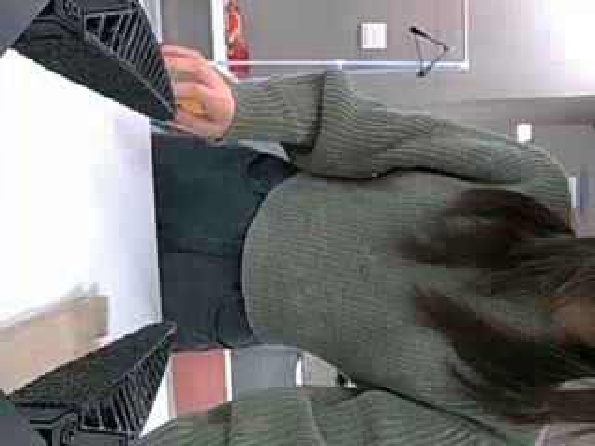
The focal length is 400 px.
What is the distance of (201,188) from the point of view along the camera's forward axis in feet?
2.066

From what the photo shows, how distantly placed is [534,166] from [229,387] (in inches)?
130.14

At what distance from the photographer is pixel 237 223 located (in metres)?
0.609

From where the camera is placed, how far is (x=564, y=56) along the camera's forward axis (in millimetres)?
1813

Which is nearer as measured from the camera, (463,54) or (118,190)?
(118,190)

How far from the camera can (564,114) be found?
7.170 feet

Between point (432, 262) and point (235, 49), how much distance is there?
1698 millimetres

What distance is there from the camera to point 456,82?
191.2 centimetres

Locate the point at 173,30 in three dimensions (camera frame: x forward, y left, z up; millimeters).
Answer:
(2127, 632, 994)

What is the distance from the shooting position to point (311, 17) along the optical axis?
2014 mm

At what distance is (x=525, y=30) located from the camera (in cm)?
183.4

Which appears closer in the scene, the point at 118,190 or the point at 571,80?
the point at 118,190

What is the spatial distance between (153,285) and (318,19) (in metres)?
1.852

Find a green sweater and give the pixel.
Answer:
(341, 242)

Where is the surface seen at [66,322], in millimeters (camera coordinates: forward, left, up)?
(386, 210, -91)

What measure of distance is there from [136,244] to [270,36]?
5.981 ft

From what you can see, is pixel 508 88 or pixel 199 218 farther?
pixel 508 88

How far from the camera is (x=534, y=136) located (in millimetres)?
3497
